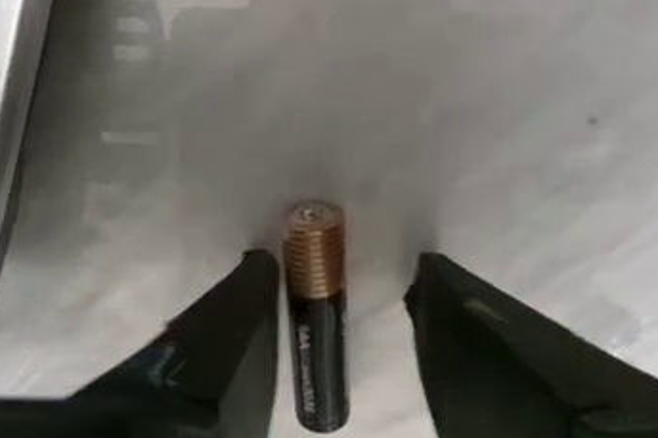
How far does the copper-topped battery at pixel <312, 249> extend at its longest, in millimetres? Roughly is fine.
15 mm
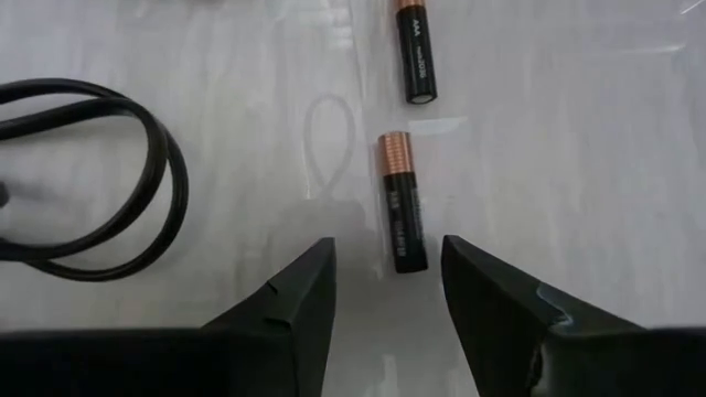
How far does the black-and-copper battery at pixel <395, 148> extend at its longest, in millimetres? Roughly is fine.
45 mm
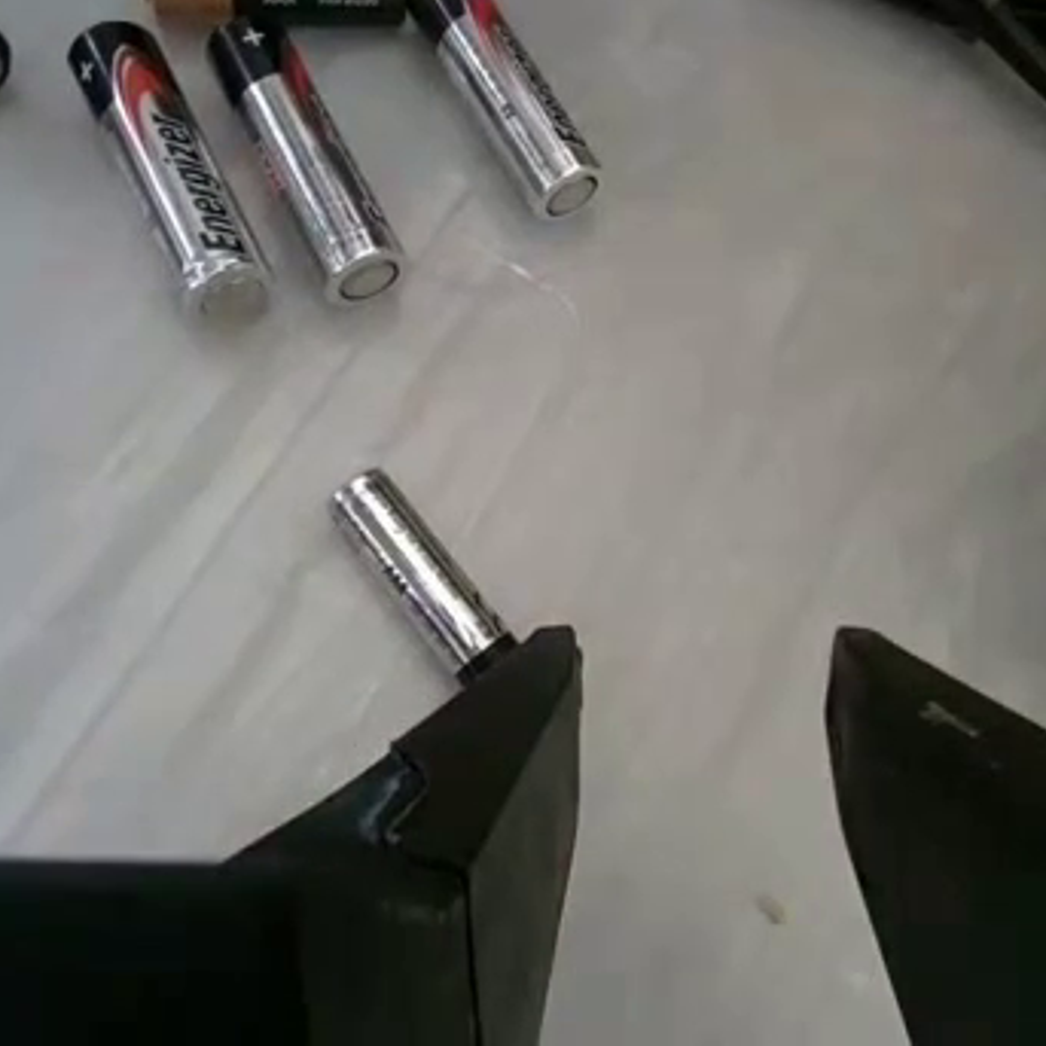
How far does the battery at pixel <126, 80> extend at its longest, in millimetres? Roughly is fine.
49 mm
